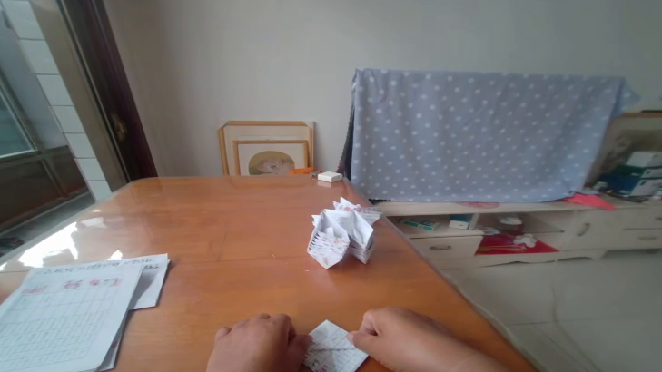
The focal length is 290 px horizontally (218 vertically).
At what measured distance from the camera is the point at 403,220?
1.619m

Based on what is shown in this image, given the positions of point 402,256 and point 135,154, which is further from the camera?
point 135,154

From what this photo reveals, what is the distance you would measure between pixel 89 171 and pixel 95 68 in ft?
1.882

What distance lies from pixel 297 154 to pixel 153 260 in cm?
119.7

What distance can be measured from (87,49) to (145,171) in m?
0.622

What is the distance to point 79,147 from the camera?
49.68 inches

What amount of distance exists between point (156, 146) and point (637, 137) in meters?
2.983

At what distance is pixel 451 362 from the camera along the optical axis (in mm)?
228

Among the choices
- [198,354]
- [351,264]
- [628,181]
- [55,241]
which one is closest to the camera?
[198,354]

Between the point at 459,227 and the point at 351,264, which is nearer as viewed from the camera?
the point at 351,264

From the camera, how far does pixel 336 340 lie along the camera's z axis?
0.324 metres

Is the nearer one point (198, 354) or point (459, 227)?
point (198, 354)

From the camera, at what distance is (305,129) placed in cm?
161.6

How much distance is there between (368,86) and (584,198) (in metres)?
1.497

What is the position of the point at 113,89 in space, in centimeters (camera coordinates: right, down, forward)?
(-84.5, -49.2, 115.2)

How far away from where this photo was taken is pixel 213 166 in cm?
156.2

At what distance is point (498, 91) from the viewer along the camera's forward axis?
1488 millimetres

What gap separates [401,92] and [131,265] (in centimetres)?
133.4

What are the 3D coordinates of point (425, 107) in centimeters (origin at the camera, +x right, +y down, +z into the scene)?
(42.2, -46.1, 144.4)

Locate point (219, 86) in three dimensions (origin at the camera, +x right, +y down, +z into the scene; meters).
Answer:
(-0.551, -0.636, 1.502)

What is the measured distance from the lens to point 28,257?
6.844 ft

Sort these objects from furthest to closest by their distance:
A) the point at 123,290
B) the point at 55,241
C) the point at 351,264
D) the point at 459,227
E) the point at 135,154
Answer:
the point at 55,241, the point at 459,227, the point at 135,154, the point at 351,264, the point at 123,290

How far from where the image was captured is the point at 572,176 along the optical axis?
1.796 m
